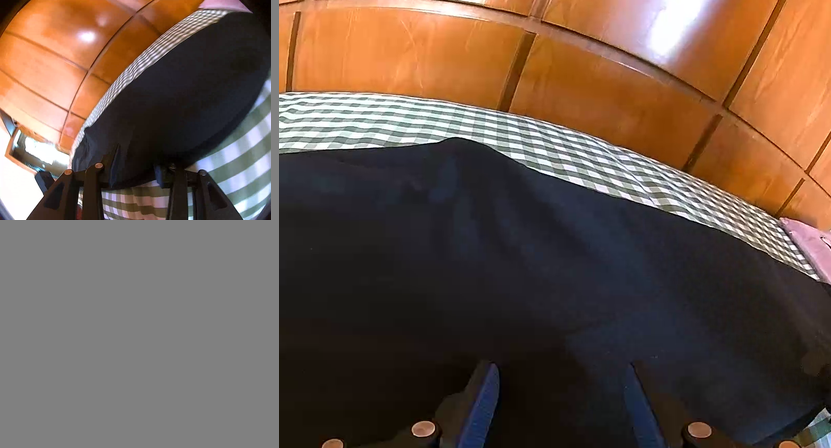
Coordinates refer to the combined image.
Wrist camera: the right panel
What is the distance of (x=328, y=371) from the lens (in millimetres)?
98

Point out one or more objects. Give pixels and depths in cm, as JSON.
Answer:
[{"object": "green-and-white checked bed cover", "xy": [362, 122], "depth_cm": 30.4}]

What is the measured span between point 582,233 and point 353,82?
46.1 cm

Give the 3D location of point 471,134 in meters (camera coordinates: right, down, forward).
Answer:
(-0.095, -0.105, 0.349)

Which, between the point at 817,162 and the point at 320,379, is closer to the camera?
the point at 320,379

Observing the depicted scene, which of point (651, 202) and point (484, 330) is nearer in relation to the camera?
point (484, 330)

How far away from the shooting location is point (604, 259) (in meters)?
0.21

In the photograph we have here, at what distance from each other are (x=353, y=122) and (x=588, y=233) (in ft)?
0.95

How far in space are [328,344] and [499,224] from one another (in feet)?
0.42

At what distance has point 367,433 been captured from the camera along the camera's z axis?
8.5cm

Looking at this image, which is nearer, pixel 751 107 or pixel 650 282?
pixel 650 282

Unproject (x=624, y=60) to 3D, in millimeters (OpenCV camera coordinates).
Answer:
(112, -282, 483)

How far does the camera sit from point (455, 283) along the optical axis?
16.1cm

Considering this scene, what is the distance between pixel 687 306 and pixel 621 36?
447 millimetres

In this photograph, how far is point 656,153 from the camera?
0.60m

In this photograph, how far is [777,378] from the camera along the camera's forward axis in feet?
0.56

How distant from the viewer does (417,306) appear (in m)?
0.14

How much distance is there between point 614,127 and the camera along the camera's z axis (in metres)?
0.55
